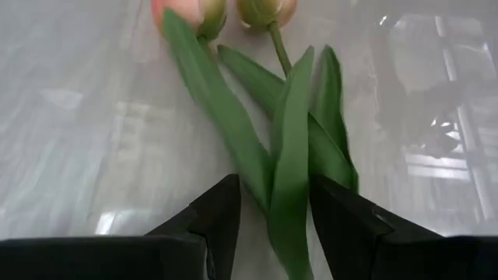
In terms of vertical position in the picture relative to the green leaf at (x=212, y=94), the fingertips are further down.
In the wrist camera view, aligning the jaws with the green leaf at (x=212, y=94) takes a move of 2.7cm left and 3.8cm up.
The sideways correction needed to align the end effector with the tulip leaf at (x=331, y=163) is 2.5cm right.
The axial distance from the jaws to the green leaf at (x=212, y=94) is 1.3cm.
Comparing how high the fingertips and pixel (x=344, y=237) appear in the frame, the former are higher.
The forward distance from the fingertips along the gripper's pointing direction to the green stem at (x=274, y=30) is 4.4cm.
